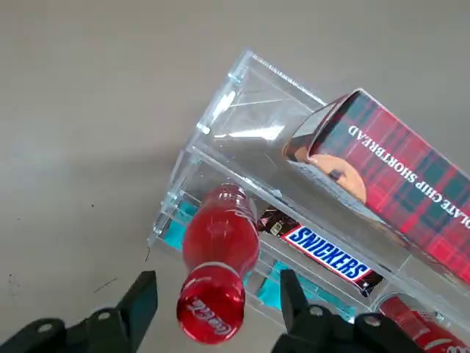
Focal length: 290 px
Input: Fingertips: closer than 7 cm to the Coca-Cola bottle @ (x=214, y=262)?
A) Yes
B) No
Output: A) Yes
